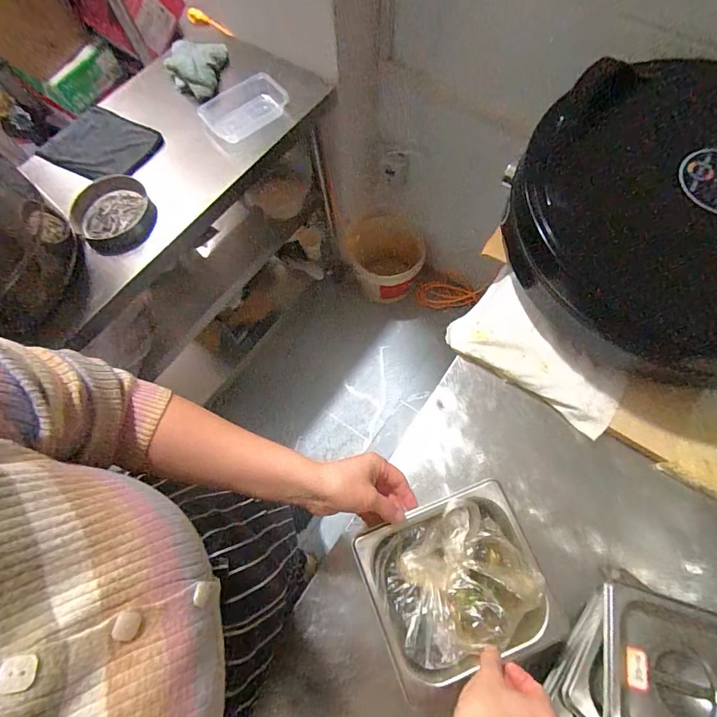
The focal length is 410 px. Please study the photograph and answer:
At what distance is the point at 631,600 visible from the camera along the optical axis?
0.46 metres

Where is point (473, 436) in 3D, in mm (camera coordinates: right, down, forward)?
(157, 107, 555)

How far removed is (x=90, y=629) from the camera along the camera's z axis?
205mm

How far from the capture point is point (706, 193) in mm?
491

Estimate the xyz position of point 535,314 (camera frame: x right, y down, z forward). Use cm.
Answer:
(25.6, -6.3, 58.6)

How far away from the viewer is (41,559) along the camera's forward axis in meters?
0.20

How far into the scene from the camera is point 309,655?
0.48 meters

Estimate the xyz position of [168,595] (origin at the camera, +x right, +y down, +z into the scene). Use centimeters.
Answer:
(-11.4, 14.2, 24.2)

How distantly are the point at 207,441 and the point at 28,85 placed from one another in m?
1.57

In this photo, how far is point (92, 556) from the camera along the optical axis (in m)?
0.22

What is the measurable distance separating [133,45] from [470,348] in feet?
4.61

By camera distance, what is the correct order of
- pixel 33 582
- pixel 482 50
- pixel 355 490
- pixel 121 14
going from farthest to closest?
pixel 121 14
pixel 482 50
pixel 355 490
pixel 33 582

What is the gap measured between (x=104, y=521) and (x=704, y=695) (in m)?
0.61

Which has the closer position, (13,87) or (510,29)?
(510,29)

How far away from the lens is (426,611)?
1.349ft

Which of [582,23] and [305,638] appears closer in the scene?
[305,638]

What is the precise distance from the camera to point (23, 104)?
4.368ft

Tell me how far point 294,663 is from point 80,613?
1.176 ft

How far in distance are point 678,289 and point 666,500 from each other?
0.27 m

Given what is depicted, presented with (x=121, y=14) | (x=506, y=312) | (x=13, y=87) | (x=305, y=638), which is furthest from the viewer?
(x=13, y=87)

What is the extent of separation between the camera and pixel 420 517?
434 mm

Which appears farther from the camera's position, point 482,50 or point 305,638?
point 482,50

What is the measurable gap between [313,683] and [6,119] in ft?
6.15
